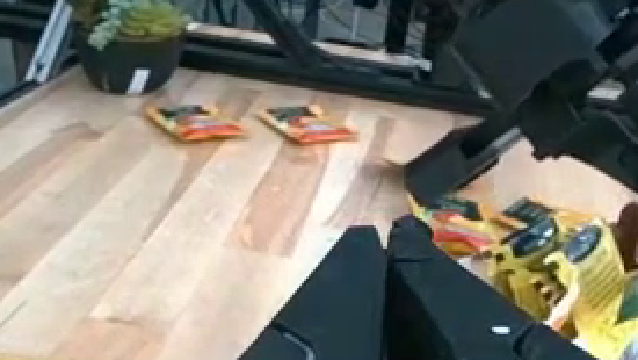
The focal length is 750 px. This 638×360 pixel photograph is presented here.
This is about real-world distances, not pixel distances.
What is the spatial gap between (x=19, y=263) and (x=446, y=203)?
288 millimetres

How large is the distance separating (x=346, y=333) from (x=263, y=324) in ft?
1.095

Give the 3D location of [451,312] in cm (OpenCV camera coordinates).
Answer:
(1.4, 1.4, 7.9)

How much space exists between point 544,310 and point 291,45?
509 millimetres

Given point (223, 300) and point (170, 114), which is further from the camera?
point (170, 114)

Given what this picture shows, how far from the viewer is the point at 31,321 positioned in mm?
377

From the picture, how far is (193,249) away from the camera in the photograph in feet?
1.501

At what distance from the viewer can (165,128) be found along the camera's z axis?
611 mm

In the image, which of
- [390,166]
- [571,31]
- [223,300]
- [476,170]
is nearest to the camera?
[571,31]

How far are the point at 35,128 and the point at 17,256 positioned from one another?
19.3 cm

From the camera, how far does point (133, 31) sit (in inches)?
25.59

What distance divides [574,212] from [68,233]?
0.359 meters

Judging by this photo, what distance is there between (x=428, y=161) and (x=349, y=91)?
1.413 ft

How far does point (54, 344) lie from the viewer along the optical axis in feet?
1.198

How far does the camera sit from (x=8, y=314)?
0.380 m

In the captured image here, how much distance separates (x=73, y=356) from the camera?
1.177 ft

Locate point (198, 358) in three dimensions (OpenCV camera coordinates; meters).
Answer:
(-0.058, 0.085, 0.369)

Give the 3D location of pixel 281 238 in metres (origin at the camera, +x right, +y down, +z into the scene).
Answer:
(-0.024, 0.036, 0.485)

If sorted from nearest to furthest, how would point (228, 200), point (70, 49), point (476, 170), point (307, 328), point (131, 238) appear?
point (307, 328) < point (476, 170) < point (131, 238) < point (228, 200) < point (70, 49)

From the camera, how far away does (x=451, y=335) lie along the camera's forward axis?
0.246ft

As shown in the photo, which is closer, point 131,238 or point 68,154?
point 131,238

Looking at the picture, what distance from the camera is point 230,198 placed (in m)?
0.524

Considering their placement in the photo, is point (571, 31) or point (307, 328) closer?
point (307, 328)
